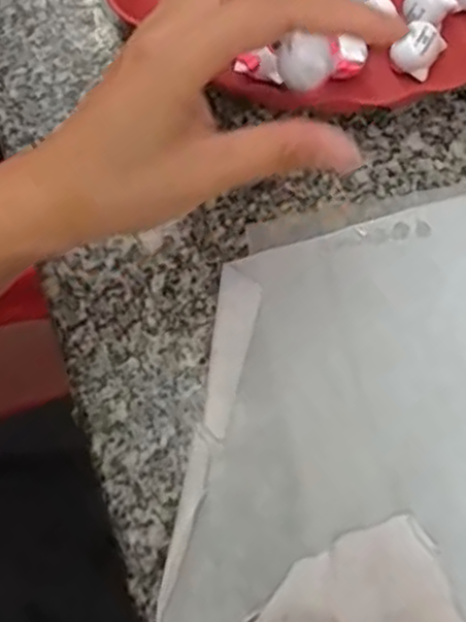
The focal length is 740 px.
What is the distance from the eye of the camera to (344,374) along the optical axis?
0.313 m

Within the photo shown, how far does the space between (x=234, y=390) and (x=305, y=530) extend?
0.194 feet

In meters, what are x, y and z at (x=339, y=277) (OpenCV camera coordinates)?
(0.046, -0.015, 0.319)

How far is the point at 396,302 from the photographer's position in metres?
0.318

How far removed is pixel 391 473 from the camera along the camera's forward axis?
0.302 meters

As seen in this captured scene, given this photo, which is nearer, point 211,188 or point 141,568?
point 211,188

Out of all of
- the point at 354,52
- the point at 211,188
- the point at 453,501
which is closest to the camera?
the point at 211,188

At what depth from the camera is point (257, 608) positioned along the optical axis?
29.6cm

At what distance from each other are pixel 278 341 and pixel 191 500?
71mm

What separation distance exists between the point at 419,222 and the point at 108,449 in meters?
0.163

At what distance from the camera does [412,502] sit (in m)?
0.297

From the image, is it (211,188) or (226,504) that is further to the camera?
(226,504)

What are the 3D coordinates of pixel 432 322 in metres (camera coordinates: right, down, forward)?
(0.084, 0.004, 0.317)

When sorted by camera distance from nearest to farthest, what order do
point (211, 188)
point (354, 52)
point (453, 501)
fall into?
1. point (211, 188)
2. point (453, 501)
3. point (354, 52)

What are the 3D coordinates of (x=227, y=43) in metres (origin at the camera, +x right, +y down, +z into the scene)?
(-0.002, -0.079, 0.210)

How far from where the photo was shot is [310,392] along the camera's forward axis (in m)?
0.312

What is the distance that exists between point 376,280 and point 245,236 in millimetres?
61

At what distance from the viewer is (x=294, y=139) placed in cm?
23.2

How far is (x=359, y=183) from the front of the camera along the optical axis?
33.8cm

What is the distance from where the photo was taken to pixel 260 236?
334 millimetres

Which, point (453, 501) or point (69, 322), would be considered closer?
point (453, 501)

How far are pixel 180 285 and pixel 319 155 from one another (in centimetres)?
11.5

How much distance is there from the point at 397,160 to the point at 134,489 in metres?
0.184
